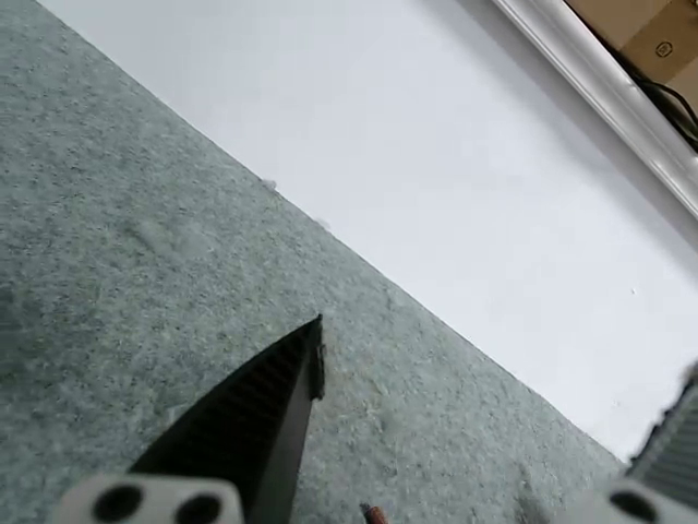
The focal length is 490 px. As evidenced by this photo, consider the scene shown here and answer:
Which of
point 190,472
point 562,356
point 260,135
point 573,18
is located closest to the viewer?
point 190,472

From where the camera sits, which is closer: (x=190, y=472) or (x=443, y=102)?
(x=190, y=472)

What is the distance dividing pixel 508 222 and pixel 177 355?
332 mm

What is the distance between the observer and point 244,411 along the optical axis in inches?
3.81

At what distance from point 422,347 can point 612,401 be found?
10.78 inches

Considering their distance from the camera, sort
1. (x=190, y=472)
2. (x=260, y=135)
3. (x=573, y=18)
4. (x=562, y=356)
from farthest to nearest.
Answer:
(x=562, y=356)
(x=260, y=135)
(x=573, y=18)
(x=190, y=472)

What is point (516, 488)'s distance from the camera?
0.396m

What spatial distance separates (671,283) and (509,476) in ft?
0.850

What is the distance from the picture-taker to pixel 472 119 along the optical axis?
0.424 m

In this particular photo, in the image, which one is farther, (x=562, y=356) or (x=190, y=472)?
(x=562, y=356)

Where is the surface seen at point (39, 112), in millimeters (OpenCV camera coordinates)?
(-194, -92, 308)

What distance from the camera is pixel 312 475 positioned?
0.261 metres

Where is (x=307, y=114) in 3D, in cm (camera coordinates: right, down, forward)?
(-3.7, -12.8, 43.0)

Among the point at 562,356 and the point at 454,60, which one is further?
the point at 562,356

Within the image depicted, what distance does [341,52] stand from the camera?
1.330 feet

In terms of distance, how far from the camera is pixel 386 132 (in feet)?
1.422

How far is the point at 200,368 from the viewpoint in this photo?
0.258 metres

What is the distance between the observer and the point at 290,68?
41.3 centimetres

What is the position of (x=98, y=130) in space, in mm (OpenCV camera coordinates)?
(-172, -89, 338)

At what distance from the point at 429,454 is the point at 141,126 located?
1.062ft

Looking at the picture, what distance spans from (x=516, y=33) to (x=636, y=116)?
122 millimetres

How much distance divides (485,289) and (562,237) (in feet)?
0.290

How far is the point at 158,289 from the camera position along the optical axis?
0.276m
